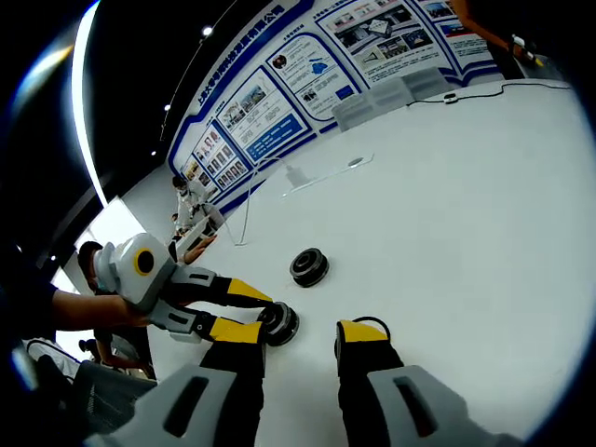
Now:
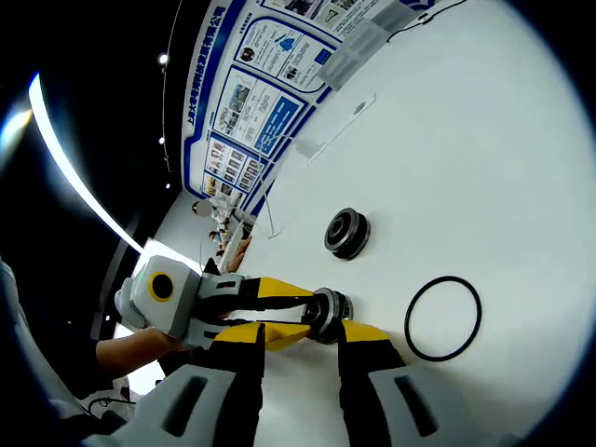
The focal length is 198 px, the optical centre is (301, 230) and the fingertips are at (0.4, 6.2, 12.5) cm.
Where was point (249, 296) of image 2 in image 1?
[216, 290]
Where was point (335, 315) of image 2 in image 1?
[285, 325]
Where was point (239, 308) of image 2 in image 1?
[205, 300]
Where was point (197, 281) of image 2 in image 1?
[173, 266]
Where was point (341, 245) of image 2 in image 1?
[302, 275]
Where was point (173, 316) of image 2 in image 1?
[146, 291]
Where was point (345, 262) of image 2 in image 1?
[302, 288]
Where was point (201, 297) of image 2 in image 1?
[173, 281]
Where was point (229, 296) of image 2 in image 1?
[200, 287]
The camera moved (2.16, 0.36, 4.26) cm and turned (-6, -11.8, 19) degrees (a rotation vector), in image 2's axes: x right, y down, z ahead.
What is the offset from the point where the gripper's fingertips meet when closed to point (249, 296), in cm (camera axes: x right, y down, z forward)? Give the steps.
Match in image 1: (216, 290)
Lens distortion: small
Without the rotation = (216, 290) rotated by (6, 11.8, -19) degrees = (280, 282)
Shift in x = 280 - 249 = 31 px
Pixels from centre = 280 - 301 = -21 px
Depth = (focal length * move right - pixels from centre * move ahead) / shift = (198 * 2.16 - (-21) * 4.26) / 31 = (427.68 - (-89.46)) / 31 = 517.14 / 31 = 16.7 cm
Right of the camera ≈ -4.8 cm
Down from the camera ≈ 5.9 cm
From the fingertips = (right, down, depth) - fingertips = (-4.8, 5.9, 16.7) - (0.4, 6.2, 12.5) = (-5.2, -0.3, 4.2) cm
Would closing now pinch that exact spot? no
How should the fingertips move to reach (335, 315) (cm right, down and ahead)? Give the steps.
Match in image 1: (285, 325)
Lens distortion: too large to triangulate
Depth ≈ 12.2 cm
Right of the camera ≈ 2.2 cm
Down from the camera ≈ 5.7 cm
From the fingertips = (right, down, depth) - fingertips = (2.2, 5.7, 12.2) - (0.4, 6.2, 12.5) = (1.8, -0.5, -0.3) cm
Would closing now pinch that exact spot? yes
